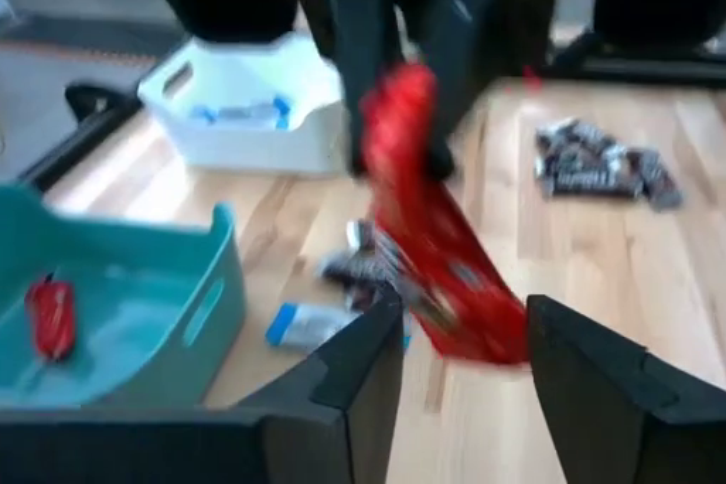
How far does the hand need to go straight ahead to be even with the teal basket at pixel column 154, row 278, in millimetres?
220 millimetres.

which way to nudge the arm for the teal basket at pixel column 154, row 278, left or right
Left.

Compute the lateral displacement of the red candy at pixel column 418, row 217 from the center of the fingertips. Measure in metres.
Left: 0.011 metres.

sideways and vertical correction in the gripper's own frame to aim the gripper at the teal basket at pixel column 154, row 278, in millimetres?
Left: 218 millimetres, then down: 96 millimetres.

